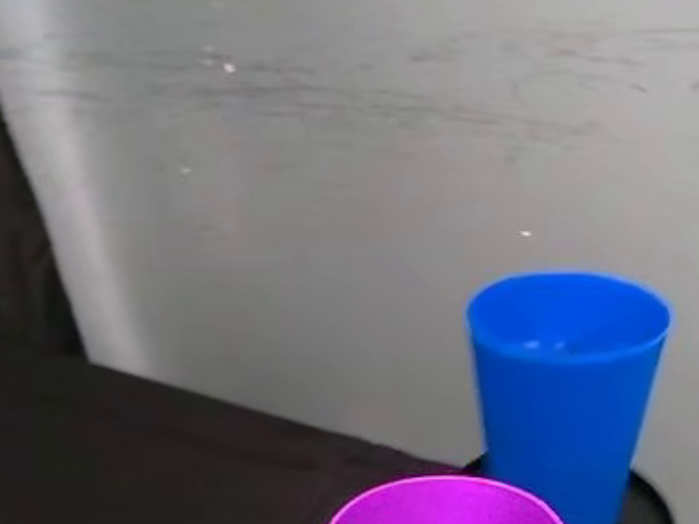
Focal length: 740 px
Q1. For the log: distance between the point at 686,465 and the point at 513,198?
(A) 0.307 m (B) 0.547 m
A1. A

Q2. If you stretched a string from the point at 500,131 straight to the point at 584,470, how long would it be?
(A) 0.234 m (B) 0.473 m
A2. B

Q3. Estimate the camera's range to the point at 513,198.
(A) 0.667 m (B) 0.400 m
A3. A

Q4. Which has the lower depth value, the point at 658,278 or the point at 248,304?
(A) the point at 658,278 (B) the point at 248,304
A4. A

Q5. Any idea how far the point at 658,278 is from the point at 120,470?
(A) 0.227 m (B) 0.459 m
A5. B

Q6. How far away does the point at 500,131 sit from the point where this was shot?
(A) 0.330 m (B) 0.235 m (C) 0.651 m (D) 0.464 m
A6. C

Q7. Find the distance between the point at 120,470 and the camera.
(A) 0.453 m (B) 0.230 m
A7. A

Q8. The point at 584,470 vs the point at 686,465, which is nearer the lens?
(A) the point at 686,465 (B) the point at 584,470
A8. B

